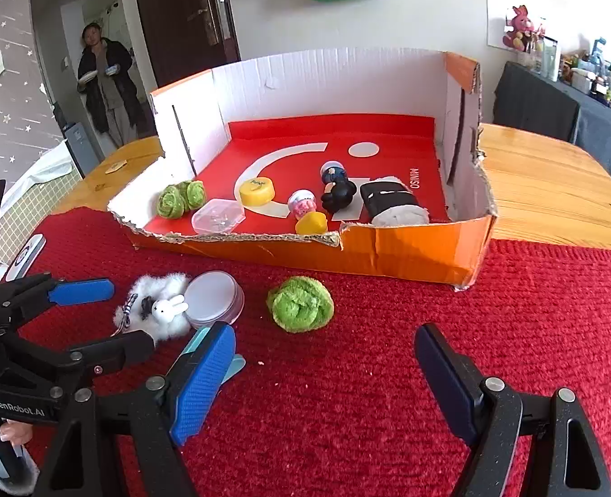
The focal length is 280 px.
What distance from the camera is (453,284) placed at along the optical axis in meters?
0.14

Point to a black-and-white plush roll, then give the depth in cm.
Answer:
(393, 204), 16.2 cm

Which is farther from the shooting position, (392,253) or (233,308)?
(233,308)

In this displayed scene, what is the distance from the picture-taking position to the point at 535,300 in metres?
0.12

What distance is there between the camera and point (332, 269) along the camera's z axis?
0.535ft

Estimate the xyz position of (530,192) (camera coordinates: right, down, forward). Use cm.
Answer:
(22.2, -5.7, 20.5)

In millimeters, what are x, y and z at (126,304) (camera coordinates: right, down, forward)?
(-121, 37, 157)

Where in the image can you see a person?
(104, 86)

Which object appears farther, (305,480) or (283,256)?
(283,256)

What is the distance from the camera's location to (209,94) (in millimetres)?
293

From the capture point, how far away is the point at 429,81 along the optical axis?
0.23 metres

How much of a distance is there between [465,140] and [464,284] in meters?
0.11

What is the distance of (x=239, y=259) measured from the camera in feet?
0.61

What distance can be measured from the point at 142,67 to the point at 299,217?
1947 mm

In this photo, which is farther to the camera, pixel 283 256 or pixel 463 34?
pixel 463 34

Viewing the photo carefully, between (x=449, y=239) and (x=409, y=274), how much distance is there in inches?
1.52

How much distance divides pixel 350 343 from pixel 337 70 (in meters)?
0.27

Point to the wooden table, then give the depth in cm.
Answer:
[551, 190], 20.3 cm

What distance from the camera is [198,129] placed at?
11.37 inches

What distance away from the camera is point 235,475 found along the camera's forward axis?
94 mm

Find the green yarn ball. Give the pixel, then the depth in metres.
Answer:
[300, 303], 0.126 metres
